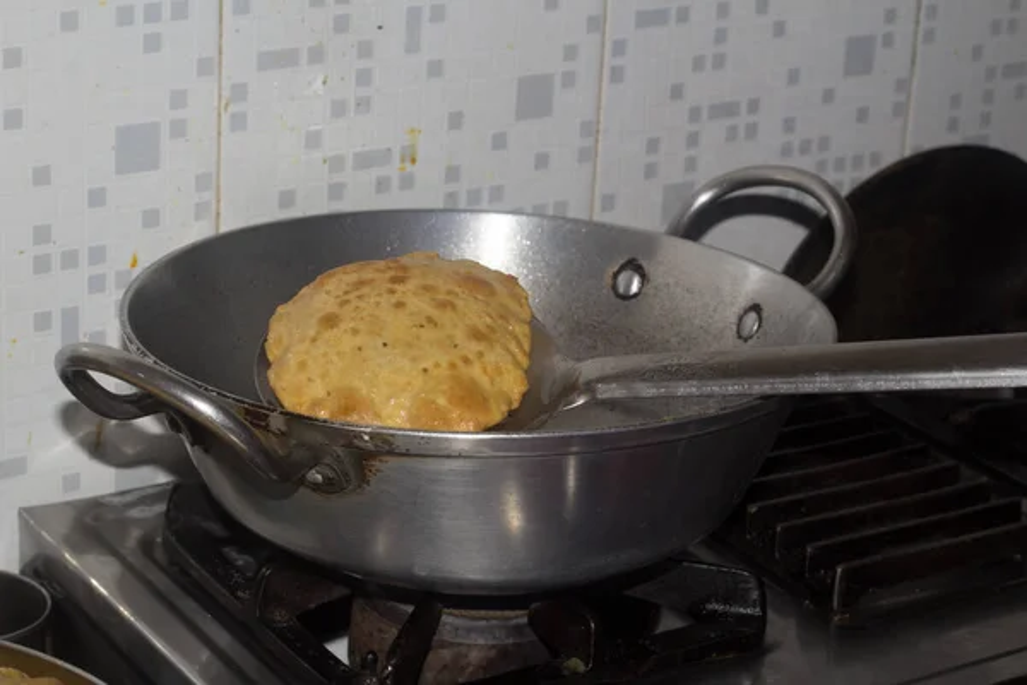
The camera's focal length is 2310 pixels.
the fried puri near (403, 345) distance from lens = 0.995 m.
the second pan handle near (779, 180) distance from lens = 1.149 m.
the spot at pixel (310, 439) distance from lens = 0.895 m.
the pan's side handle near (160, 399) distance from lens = 0.928 m.
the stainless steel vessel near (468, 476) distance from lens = 0.902 m.
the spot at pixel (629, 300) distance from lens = 1.147 m.
